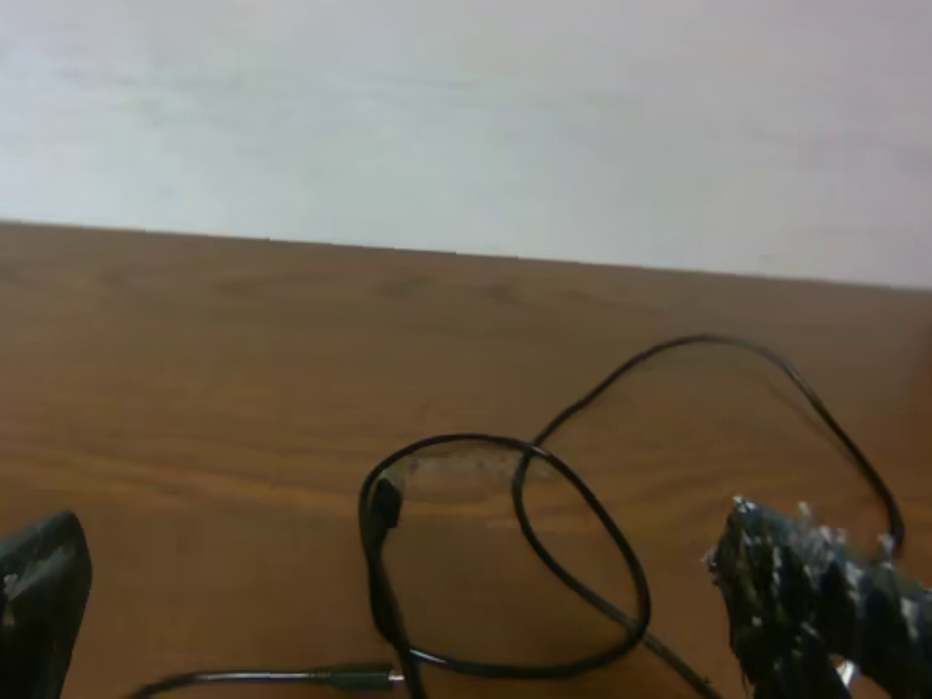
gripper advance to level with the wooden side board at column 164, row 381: 0.291 m
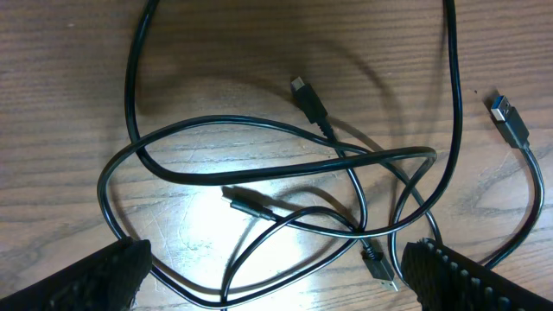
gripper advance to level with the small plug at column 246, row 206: 0.067 m
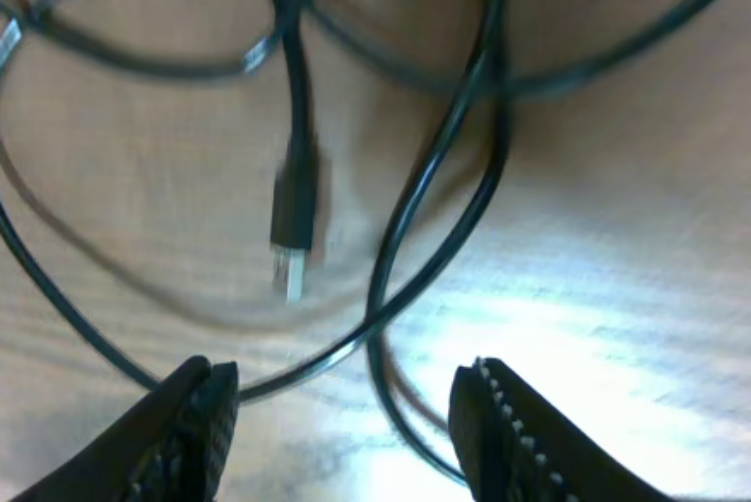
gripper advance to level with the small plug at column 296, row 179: 0.072 m
